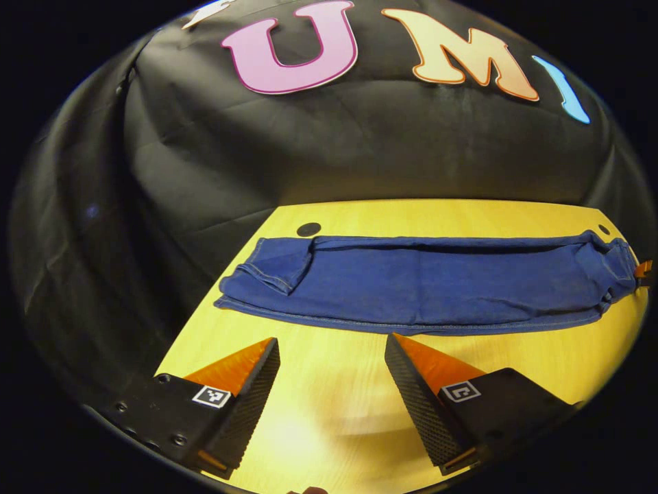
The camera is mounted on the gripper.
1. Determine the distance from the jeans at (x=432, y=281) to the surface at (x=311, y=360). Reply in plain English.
About 202mm.
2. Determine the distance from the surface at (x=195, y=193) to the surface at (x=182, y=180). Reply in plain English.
About 67mm.
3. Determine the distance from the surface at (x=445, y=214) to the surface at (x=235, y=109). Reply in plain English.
About 569mm.
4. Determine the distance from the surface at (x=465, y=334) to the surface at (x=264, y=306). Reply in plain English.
About 276mm.
